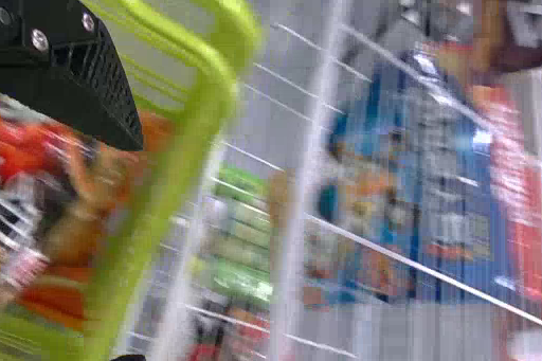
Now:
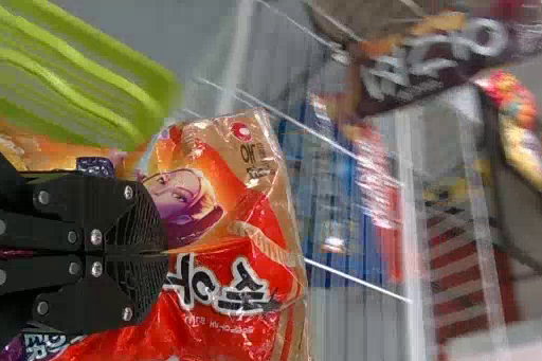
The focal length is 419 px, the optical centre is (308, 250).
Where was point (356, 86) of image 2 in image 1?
[496, 28]
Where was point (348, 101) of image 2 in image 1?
[478, 51]
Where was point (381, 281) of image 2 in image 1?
[513, 297]
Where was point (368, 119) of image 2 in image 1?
[507, 77]
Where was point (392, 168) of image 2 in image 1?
[526, 145]
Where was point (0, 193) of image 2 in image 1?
on the gripper
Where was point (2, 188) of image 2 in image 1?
on the gripper
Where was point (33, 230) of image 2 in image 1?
on the gripper
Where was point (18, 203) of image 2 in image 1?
on the gripper
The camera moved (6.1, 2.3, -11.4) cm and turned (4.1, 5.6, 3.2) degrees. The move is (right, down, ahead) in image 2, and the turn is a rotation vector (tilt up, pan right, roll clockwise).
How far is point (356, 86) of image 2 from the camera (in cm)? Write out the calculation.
In image 1: (496, 28)
Lens distortion: small
Without the rotation = (496, 28) rotated by (-4.1, -5.6, -3.2) degrees = (433, 64)
Shift in x = 433 − 356 = 77 px
Pixels from centre = 433 − 308 = 125 px
Depth = (focal length × move right − pixels from centre × move ahead) ÷ shift = (419 × 6.1 − 125 × (-11.4)) ÷ 77 = (2555.9 − (-1425)) ÷ 77 = 3980.9 ÷ 77 = 51.7 cm
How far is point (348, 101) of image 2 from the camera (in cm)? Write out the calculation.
In image 1: (478, 51)
Lens distortion: small
Without the rotation = (478, 51) rotated by (-4.1, -5.6, -3.2) degrees = (418, 85)
Shift in x = 418 − 348 = 70 px
Pixels from centre = 418 − 308 = 110 px
Depth = (focal length × move right − pixels from centre × move ahead) ÷ shift = (419 × 6.1 − 110 × (-11.4)) ÷ 70 = (2555.9 − (-1254)) ÷ 70 = 3809.9 ÷ 70 = 54.4 cm
